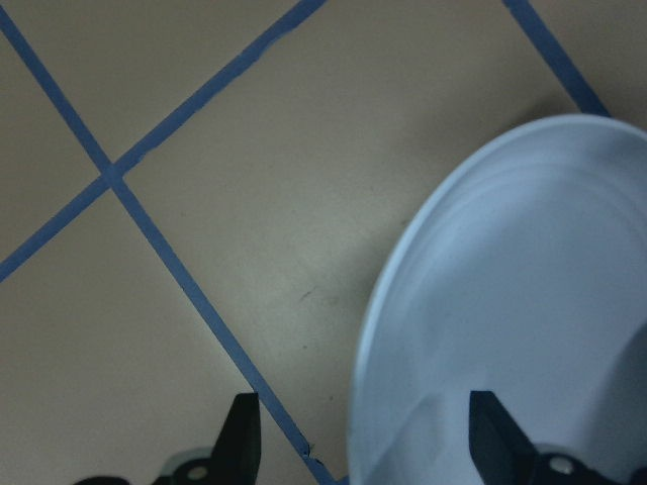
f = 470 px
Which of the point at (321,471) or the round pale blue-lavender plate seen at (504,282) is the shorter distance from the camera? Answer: the round pale blue-lavender plate seen at (504,282)
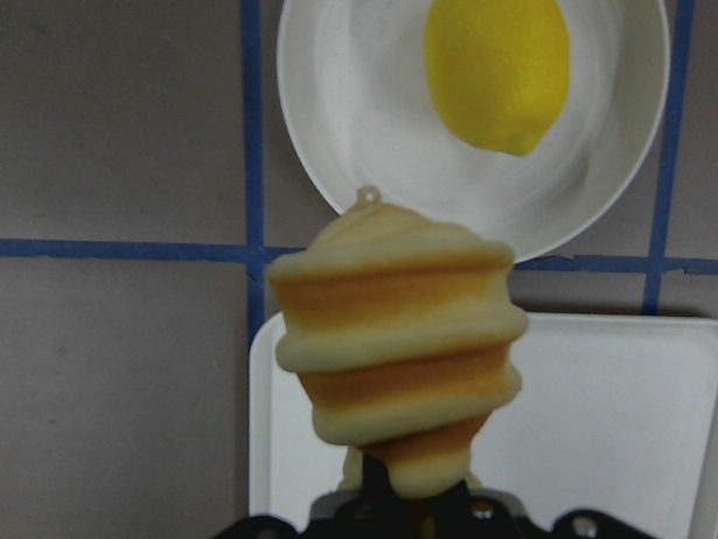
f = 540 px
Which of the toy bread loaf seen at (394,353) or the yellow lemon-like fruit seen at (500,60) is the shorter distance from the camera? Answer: the toy bread loaf
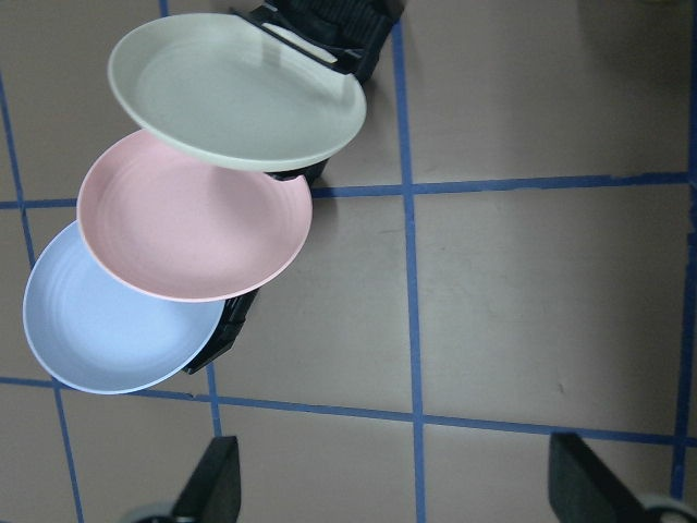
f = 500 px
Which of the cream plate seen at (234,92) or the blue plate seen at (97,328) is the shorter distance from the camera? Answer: the cream plate
